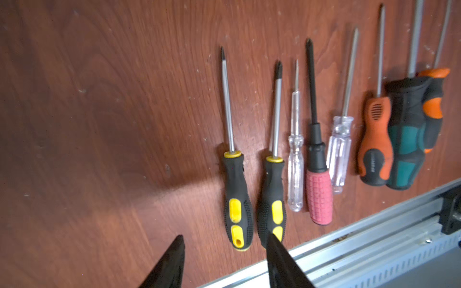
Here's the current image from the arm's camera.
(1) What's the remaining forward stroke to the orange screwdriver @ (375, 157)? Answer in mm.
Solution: approx. 75 millimetres
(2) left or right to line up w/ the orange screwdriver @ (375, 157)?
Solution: right
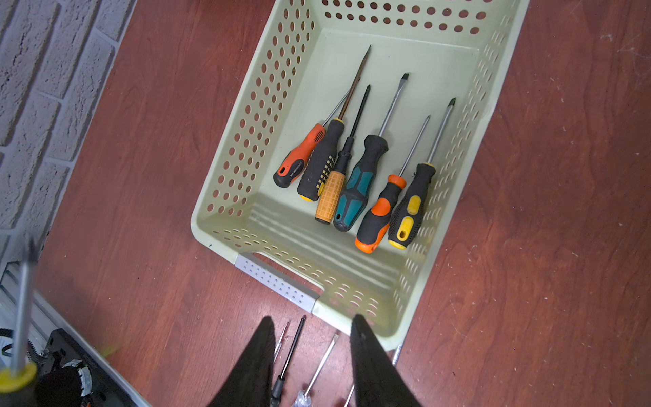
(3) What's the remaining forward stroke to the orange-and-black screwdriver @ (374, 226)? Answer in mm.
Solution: approx. 129 millimetres
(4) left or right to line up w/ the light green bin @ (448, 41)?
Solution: right
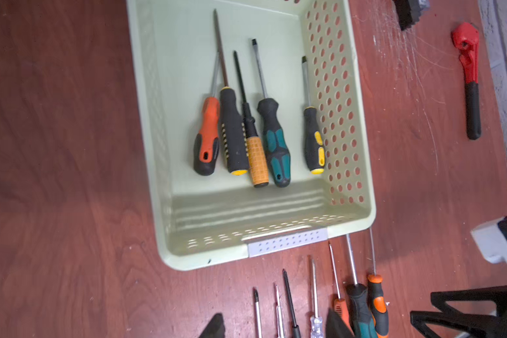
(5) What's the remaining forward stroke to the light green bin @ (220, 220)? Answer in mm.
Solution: approx. 152 millimetres
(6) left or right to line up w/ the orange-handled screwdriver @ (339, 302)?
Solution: right
